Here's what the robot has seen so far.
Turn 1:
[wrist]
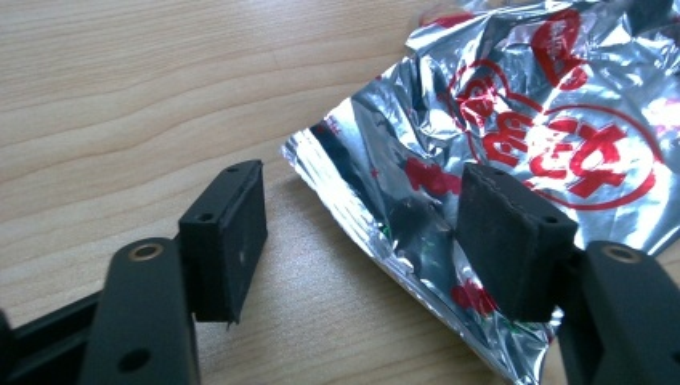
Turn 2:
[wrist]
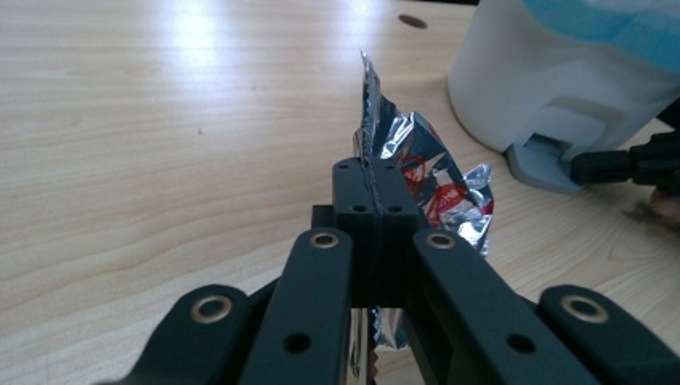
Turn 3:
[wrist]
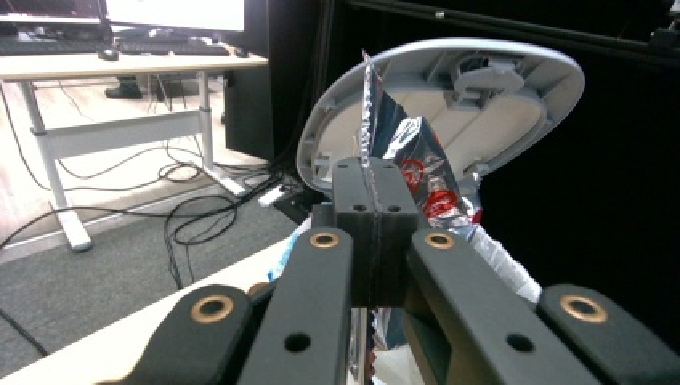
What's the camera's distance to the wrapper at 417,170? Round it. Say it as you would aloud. Fourteen centimetres
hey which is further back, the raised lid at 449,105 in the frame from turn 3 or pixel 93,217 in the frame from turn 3 Pixel 93,217 in the frame from turn 3
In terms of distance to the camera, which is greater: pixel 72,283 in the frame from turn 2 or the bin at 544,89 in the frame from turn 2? The bin at 544,89 in the frame from turn 2
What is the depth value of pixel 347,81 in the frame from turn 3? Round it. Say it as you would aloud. Twenty centimetres
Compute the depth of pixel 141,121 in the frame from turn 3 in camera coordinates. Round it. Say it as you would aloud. One hundred seventy-two centimetres
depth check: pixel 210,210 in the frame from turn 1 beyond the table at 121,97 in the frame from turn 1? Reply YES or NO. NO
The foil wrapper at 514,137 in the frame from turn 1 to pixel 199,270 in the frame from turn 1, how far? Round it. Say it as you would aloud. Ten centimetres
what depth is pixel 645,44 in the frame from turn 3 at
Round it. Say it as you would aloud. Eighty centimetres
